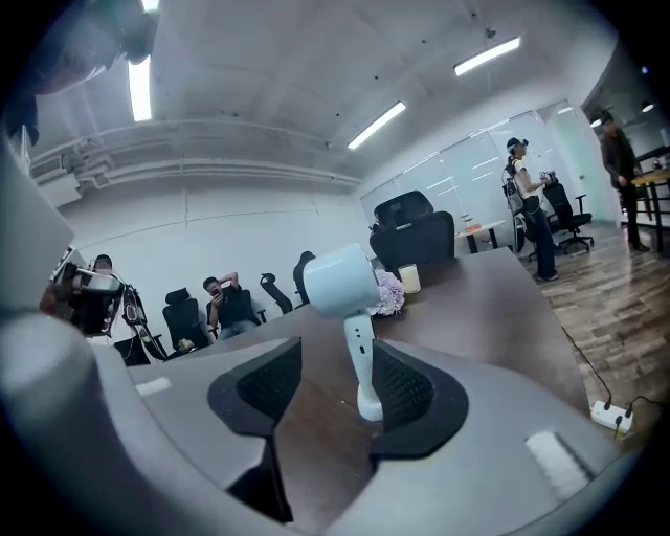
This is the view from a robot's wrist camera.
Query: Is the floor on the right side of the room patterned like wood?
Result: Yes, it is.
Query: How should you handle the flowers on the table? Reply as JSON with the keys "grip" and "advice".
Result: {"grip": "gentle", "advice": "Avoid squeezing the blooms, as they could be crushed or come loose."}
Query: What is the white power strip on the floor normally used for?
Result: It is used to supply electricity to several plugged-in devices from one outlet.
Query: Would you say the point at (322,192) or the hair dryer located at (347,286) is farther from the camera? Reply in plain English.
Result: Given the point at (322,192) and the hair dryer located at (347,286), the farther one from the lens is the point at (322,192).
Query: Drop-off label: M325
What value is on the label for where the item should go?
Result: M325
